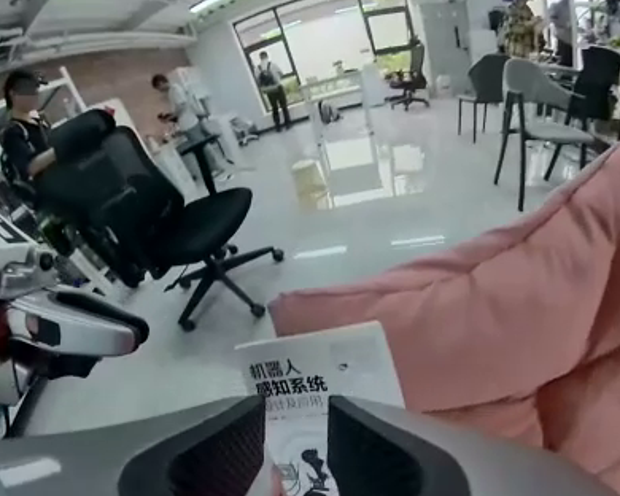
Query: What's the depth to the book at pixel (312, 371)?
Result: 25.3 cm from the camera.
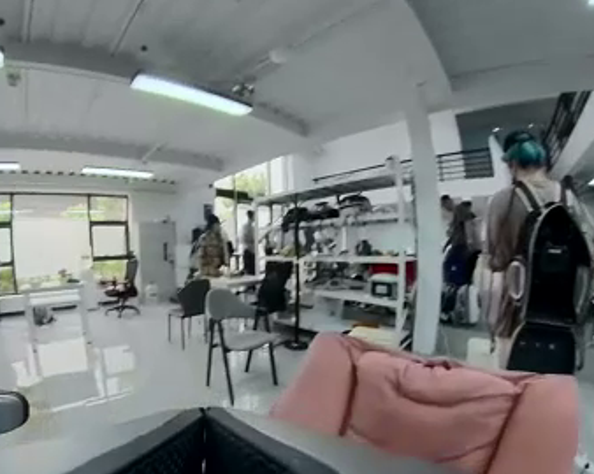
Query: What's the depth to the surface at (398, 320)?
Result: 246.5 cm from the camera.
